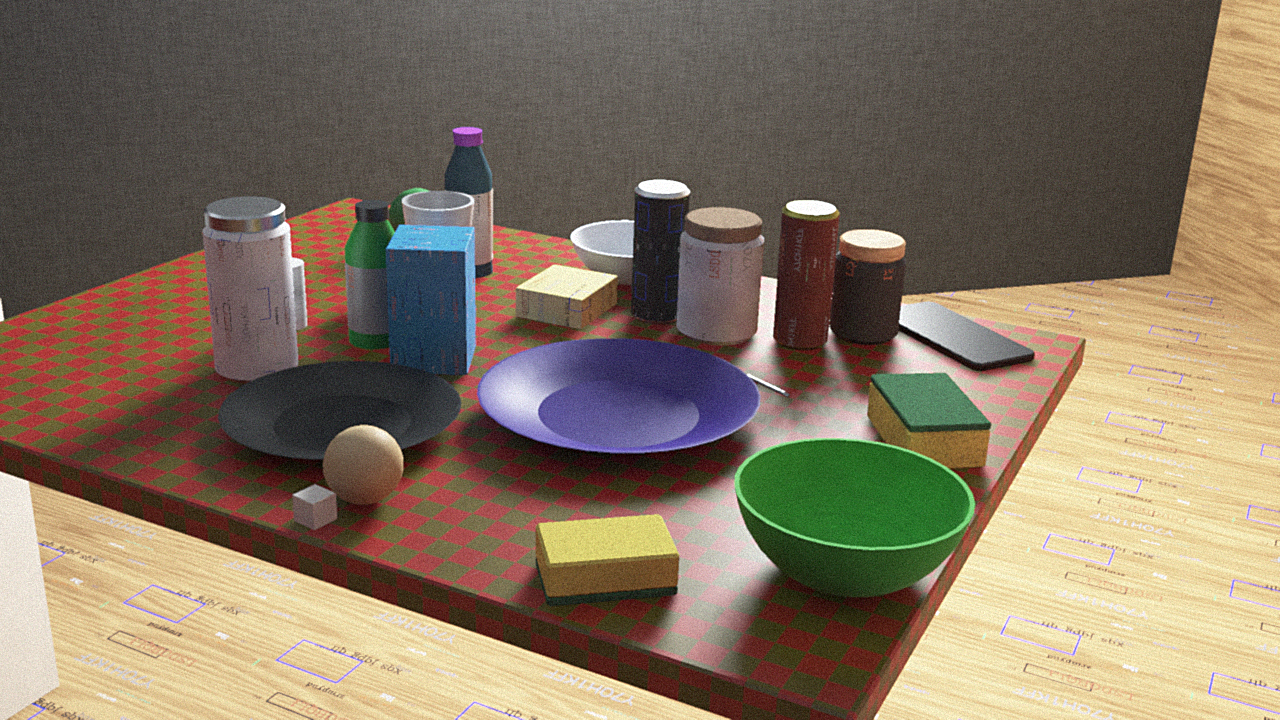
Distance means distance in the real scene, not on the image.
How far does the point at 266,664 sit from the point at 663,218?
1.428 m

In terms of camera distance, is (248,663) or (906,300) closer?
(248,663)

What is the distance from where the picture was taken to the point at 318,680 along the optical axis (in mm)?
2339

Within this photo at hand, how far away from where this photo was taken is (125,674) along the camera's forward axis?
233.7 cm

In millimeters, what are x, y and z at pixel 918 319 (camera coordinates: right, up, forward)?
(278, 40, 1365)

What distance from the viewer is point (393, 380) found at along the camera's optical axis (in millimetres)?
1170

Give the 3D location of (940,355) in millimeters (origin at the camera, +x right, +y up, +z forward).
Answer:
(285, 4, 1299)

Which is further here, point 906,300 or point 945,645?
point 906,300

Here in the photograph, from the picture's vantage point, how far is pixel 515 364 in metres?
1.191

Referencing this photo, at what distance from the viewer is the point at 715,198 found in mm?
3962

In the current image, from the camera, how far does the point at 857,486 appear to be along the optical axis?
97.7 cm

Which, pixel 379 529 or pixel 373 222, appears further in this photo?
pixel 373 222

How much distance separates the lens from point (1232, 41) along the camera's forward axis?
4.205 meters

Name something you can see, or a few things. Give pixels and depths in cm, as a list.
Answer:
- sponge (929, 418): 106.9 cm
- plate (336, 404): 114.1 cm

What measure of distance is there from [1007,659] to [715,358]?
1492 millimetres

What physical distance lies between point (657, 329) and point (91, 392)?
517mm

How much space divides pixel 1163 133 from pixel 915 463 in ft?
12.404

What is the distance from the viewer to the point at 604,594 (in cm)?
88.0
